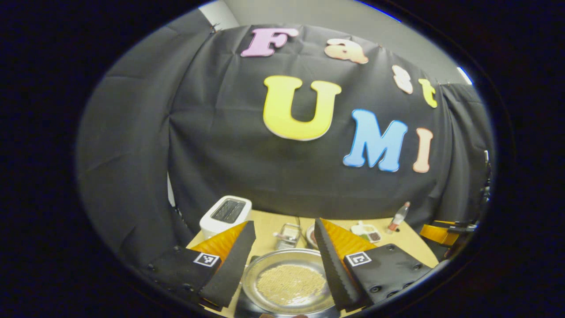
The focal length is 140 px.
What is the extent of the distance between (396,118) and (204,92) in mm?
1032

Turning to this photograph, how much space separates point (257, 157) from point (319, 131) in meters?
0.31

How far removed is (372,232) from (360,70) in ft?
3.33

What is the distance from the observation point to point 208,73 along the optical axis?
1.779ft

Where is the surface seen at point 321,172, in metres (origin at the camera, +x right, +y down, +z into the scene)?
(0.181, 0.065, 0.629)

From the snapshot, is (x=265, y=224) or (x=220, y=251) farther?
(x=265, y=224)

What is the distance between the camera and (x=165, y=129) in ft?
1.81

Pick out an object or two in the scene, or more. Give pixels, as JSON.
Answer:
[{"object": "steel pot", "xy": [289, 282]}]

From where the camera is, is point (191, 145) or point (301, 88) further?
point (191, 145)

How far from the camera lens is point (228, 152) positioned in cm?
63.9

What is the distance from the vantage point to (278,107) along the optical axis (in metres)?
0.57

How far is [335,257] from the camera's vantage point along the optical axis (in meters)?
0.07

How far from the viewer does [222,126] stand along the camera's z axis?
1.987 ft

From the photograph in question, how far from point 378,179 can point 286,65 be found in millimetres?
797

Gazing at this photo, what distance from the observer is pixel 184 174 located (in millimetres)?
669

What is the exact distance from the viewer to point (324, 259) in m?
0.08

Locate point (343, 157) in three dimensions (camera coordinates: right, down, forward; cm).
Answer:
(28.0, -1.8, 60.1)

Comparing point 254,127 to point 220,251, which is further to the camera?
point 254,127
